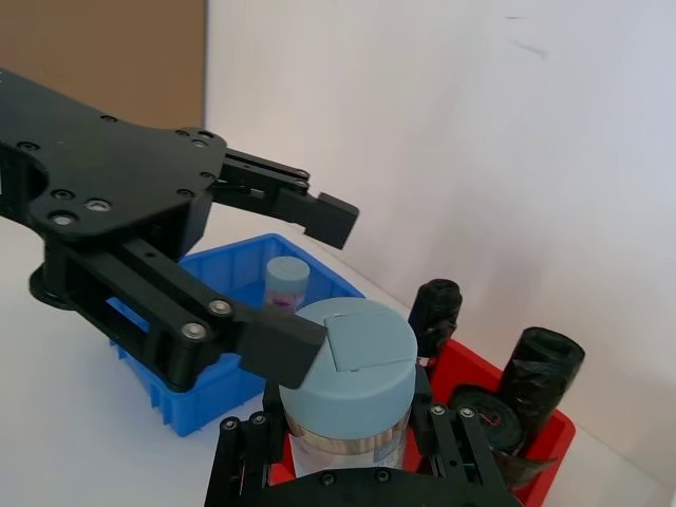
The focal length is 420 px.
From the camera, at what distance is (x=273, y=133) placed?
2.308ft

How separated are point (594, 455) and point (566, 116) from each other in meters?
0.353

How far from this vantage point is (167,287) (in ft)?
0.376

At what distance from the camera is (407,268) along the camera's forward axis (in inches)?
23.00

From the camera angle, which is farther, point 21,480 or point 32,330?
point 32,330

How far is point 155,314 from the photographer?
106 mm

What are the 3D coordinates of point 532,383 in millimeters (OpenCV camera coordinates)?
(147, 97, 309)

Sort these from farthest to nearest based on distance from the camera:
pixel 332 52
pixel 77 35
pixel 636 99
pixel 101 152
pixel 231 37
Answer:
pixel 231 37, pixel 77 35, pixel 332 52, pixel 636 99, pixel 101 152

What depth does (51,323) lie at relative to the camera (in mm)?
451

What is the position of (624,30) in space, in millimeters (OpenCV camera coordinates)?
(245, -190, 350)

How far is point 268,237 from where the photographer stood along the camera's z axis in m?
0.552

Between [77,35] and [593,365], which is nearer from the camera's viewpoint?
[593,365]

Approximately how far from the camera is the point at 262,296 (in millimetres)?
557

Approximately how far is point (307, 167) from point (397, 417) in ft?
1.936

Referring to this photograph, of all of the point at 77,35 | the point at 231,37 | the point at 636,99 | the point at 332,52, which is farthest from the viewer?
the point at 231,37

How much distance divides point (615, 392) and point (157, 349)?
1.584ft

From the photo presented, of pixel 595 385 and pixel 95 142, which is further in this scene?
pixel 595 385

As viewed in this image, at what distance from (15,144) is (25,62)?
633 mm

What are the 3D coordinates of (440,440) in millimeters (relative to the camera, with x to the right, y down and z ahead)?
(28, 50, 110)

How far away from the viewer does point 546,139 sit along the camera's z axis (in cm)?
41.5

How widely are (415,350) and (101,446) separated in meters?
0.354

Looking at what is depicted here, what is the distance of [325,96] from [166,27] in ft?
1.073

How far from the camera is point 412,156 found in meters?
0.528
